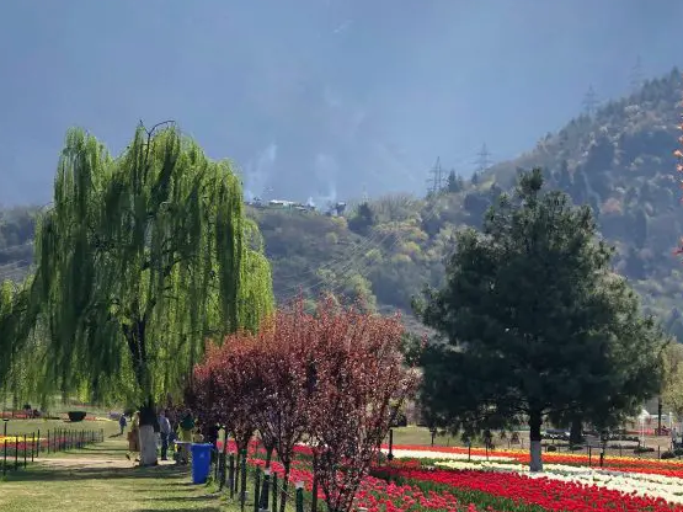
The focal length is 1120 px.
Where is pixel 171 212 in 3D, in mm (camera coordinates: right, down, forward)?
(-5731, -1470, 37695)

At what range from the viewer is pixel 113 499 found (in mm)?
26131

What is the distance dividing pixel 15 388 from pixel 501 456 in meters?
24.3

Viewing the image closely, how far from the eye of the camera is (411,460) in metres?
41.1

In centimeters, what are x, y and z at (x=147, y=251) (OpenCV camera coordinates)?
(-658, -14, 3781)

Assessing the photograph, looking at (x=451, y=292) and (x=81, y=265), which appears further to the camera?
(x=451, y=292)

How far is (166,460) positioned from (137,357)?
20.4ft

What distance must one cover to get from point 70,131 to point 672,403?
151ft

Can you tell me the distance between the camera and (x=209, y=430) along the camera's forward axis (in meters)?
34.9

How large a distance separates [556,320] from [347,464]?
29381 mm

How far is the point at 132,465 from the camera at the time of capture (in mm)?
38150

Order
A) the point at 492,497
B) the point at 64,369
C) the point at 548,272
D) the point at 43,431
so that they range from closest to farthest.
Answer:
the point at 492,497
the point at 64,369
the point at 548,272
the point at 43,431

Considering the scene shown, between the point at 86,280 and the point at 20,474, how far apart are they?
6.71 metres

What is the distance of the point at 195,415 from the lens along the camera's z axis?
3887 centimetres

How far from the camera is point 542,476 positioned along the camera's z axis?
33.3 m

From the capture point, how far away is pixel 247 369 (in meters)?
22.7

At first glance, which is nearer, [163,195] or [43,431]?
[163,195]

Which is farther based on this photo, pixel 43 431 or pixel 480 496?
pixel 43 431

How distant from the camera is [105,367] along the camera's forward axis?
36070mm

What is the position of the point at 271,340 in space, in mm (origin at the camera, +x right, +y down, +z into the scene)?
(-1295, 1554, 20661)

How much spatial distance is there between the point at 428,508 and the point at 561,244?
23.4 metres

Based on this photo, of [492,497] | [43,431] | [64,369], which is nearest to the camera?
[492,497]

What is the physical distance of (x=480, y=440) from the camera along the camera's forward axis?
47.7 meters
